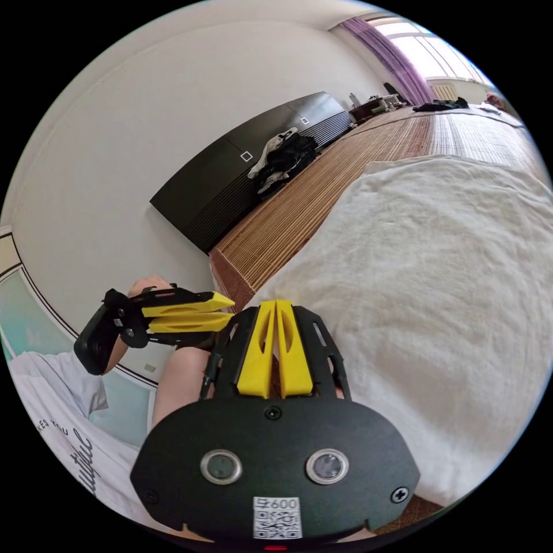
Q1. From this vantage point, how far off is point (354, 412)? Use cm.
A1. 4.3 centimeters

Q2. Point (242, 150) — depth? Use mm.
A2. 1072 millimeters

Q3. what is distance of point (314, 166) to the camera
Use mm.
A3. 742 millimeters

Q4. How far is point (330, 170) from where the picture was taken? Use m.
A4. 0.519 meters

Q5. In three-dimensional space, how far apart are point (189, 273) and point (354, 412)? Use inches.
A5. 60.7 inches

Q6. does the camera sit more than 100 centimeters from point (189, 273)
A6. yes

